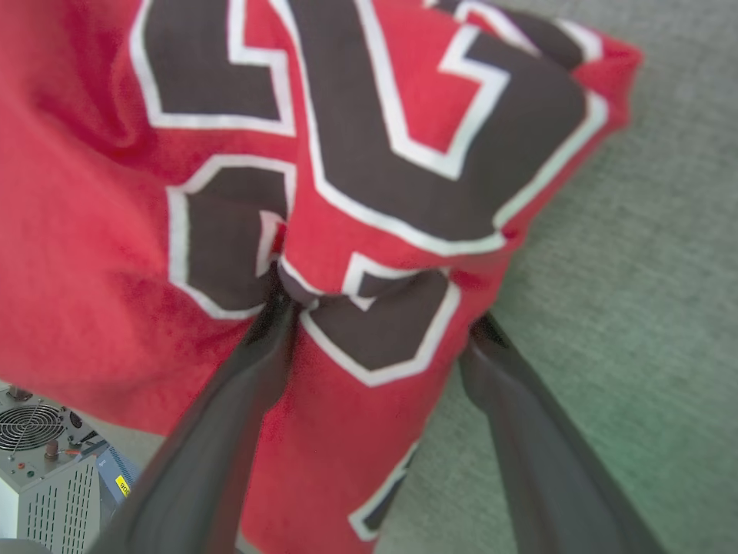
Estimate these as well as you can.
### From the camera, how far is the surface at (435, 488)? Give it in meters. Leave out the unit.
0.104

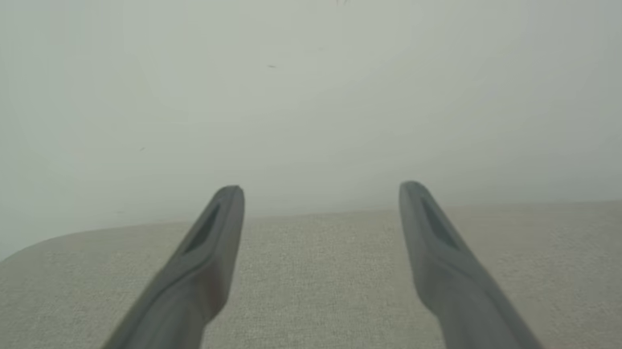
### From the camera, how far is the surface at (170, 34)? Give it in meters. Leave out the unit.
0.571

